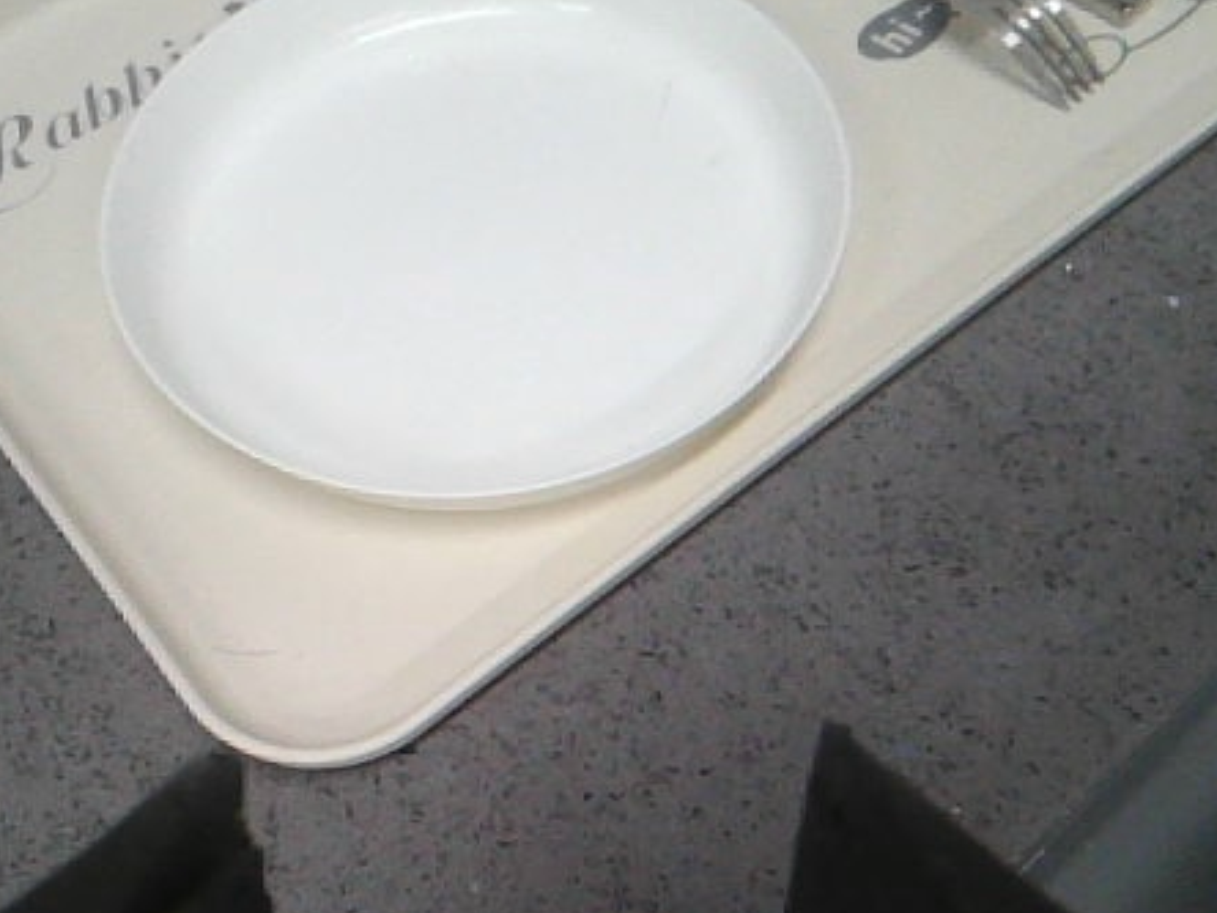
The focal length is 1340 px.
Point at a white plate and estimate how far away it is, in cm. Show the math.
Location: (470, 220)
Endpoints: (102, 226), (845, 226)
Size in the image = 845 − 102 = 743 px
Real size ≈ 18.1 cm
Depth = focal length × real size ÷ size in the image = 1340 × 18.1 ÷ 743 = 32.6 cm
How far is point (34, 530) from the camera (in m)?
0.314
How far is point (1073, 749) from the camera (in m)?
0.270
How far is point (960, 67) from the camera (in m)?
0.366
